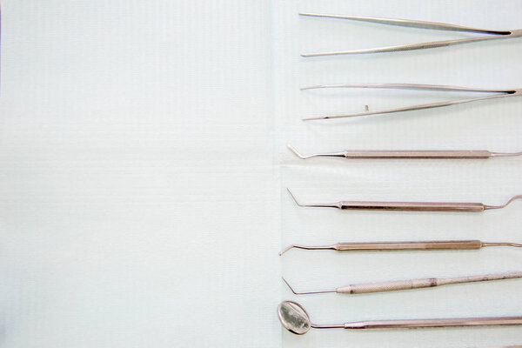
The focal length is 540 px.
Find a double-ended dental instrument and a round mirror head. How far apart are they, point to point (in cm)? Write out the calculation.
Double-ended dental instrument: pixel (407, 204), depth ≈ 33.8 cm
Round mirror head: pixel (293, 317), depth ≈ 33.2 cm
Difference in the image plane ≈ 10.0 cm
Depth difference = 33.8 - 33.2 = 0.6 cm
Total distance = √(difference in the image plane² + depth difference²) = √(10.0² + 0.6²) = 10.0 cm
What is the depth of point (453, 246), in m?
0.338
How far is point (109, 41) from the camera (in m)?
0.352
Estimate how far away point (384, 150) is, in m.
0.348
